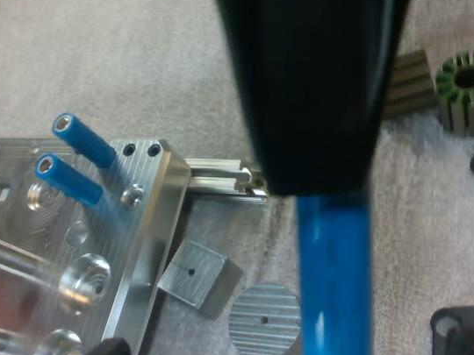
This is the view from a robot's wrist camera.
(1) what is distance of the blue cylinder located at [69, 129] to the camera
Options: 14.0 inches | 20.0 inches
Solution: 14.0 inches
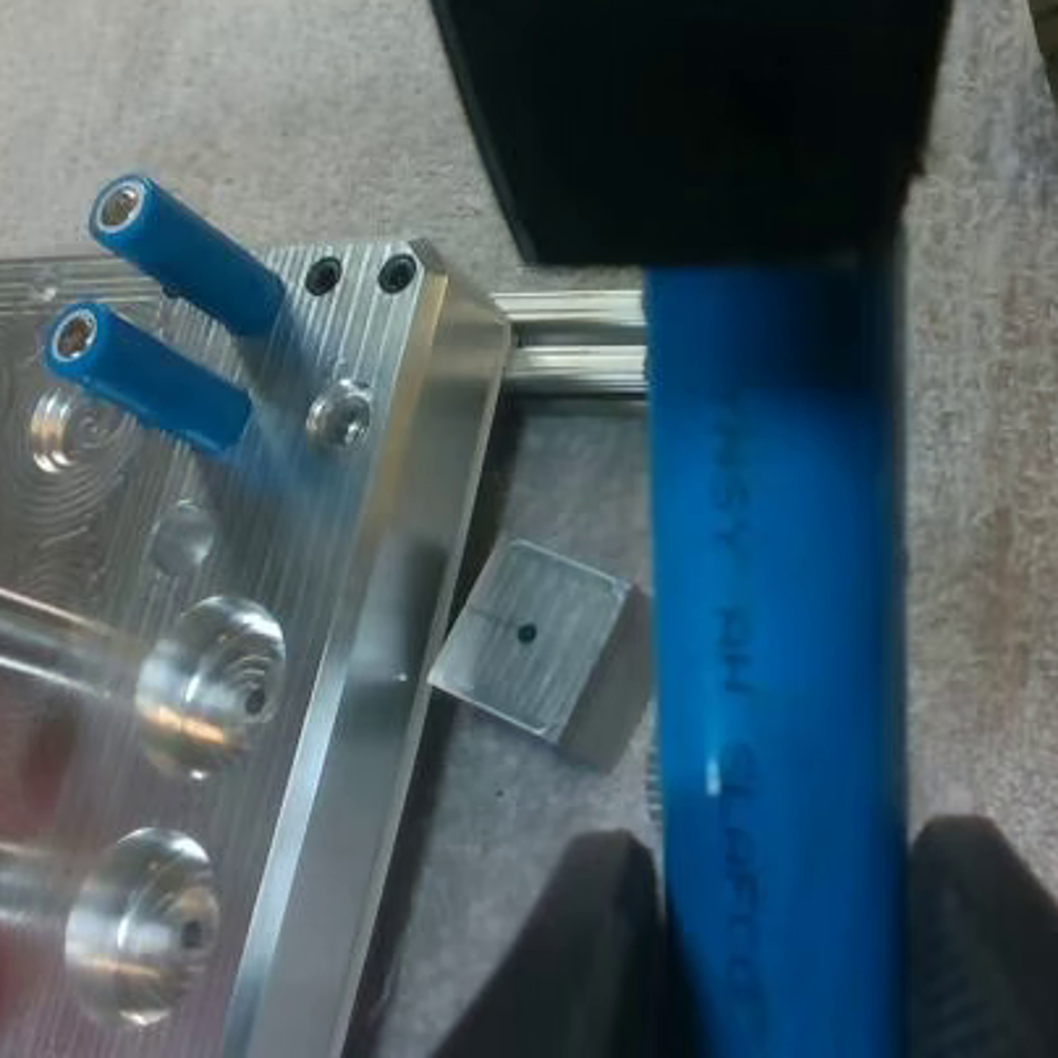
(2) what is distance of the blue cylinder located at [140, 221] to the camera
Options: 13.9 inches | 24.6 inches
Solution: 13.9 inches
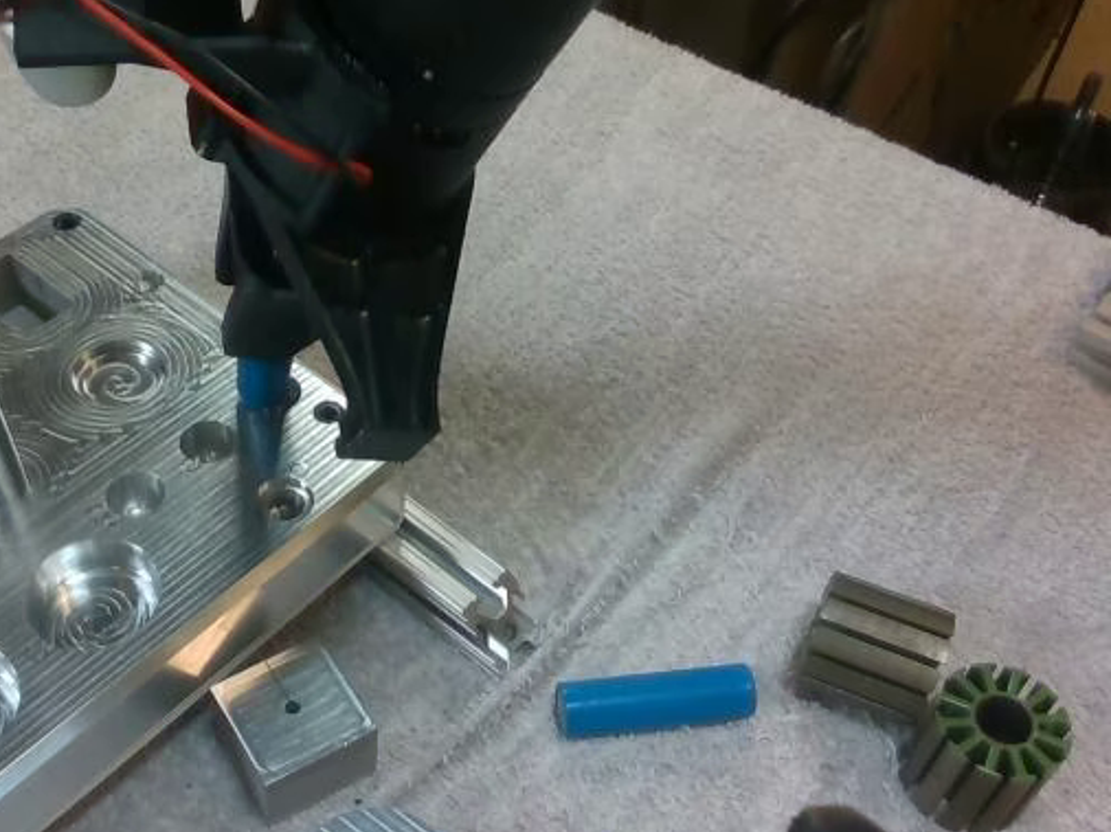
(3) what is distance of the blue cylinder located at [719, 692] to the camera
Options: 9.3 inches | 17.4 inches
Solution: 17.4 inches
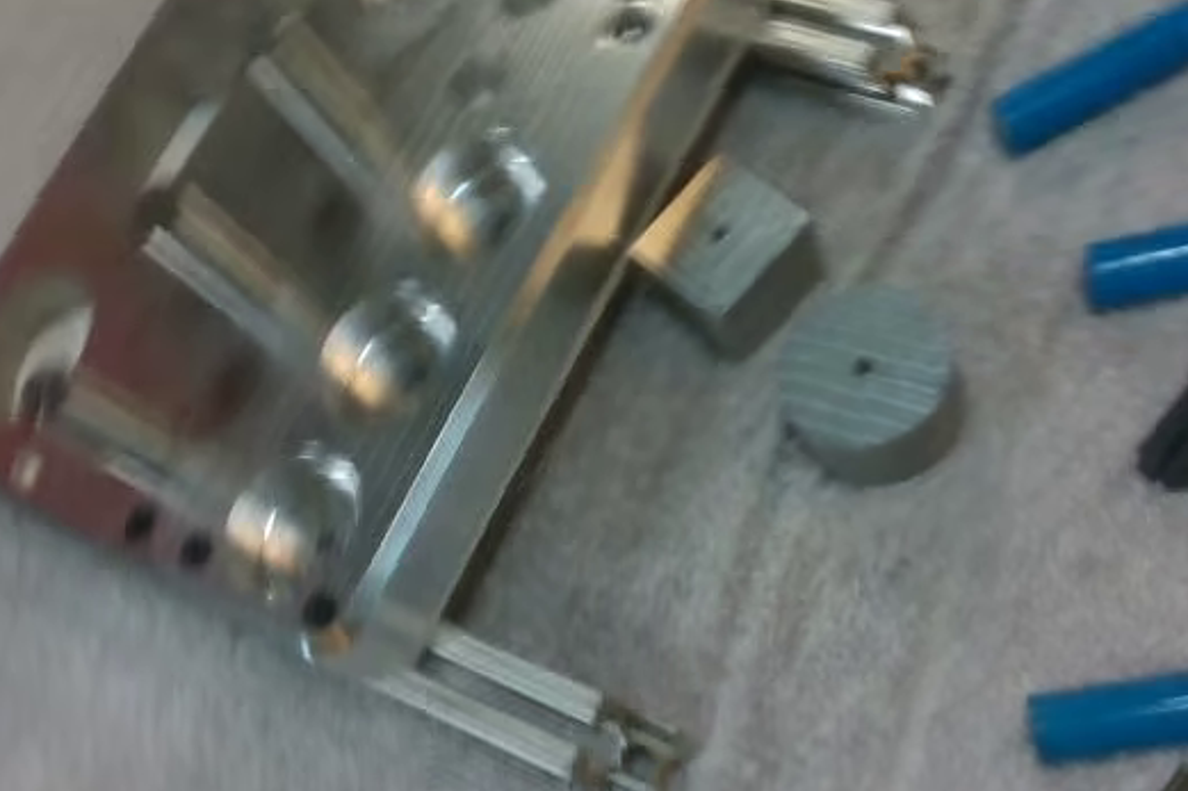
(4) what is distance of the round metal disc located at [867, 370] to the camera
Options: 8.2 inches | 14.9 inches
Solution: 14.9 inches
